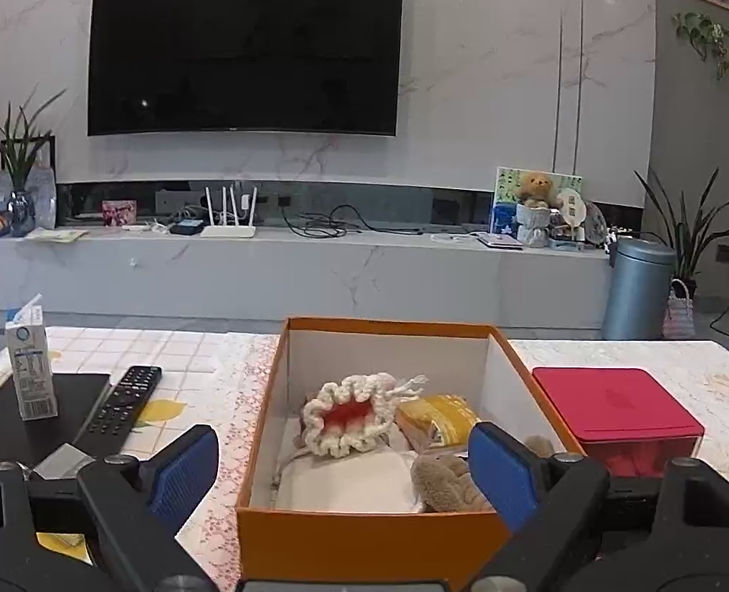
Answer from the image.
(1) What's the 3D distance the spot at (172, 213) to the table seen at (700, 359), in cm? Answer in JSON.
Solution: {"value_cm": 193.1}
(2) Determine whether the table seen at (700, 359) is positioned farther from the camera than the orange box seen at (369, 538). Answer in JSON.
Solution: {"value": true}
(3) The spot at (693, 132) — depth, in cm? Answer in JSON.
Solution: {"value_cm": 214.7}
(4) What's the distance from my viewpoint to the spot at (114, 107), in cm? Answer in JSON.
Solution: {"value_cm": 184.2}
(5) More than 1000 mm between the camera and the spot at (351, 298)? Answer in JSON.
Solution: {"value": true}
